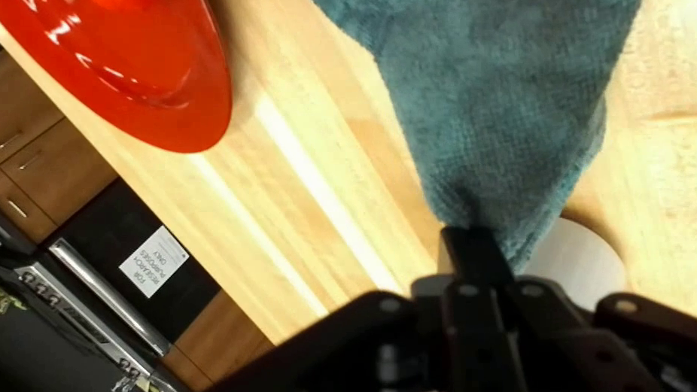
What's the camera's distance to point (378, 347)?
10.8 cm
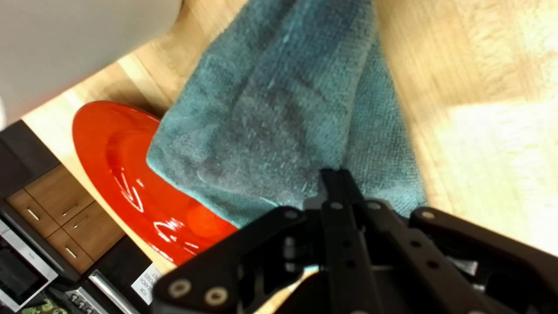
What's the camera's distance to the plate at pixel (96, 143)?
33.6 cm
